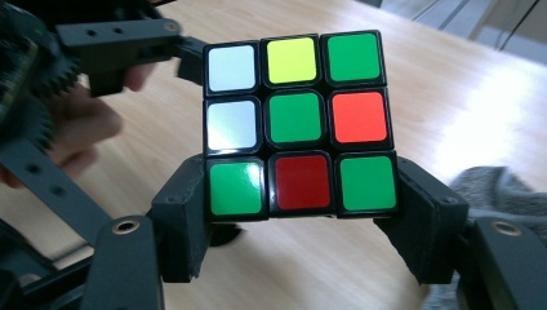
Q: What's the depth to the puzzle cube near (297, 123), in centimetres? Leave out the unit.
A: 8.4
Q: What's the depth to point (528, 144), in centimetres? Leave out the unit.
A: 28.6
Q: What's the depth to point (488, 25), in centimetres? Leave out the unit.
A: 127.0
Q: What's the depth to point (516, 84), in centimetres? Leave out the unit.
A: 36.0
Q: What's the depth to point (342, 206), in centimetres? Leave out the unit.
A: 7.9
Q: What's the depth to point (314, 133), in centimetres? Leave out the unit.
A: 8.3
